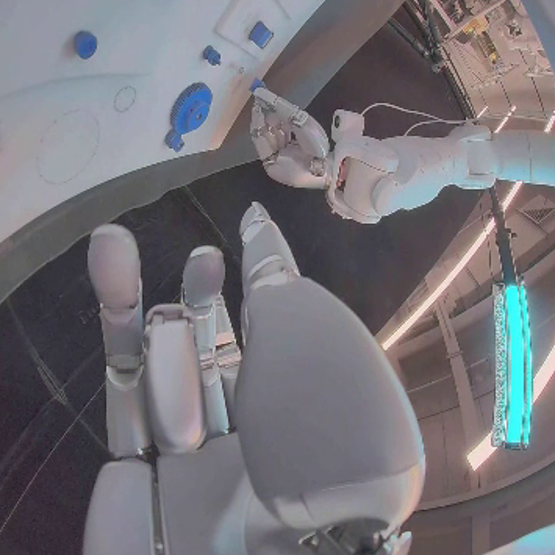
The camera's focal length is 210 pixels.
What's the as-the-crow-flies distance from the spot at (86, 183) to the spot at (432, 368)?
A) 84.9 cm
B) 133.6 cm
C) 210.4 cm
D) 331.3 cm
D
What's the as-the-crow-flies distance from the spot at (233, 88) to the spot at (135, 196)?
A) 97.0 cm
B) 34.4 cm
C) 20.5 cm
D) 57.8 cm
C
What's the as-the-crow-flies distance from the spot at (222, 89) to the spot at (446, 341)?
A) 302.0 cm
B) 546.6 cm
A
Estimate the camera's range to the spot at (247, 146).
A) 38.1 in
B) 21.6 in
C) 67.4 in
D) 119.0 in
B
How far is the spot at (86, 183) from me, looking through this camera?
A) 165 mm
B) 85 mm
A
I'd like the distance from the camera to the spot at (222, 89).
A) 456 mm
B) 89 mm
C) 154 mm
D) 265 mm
D
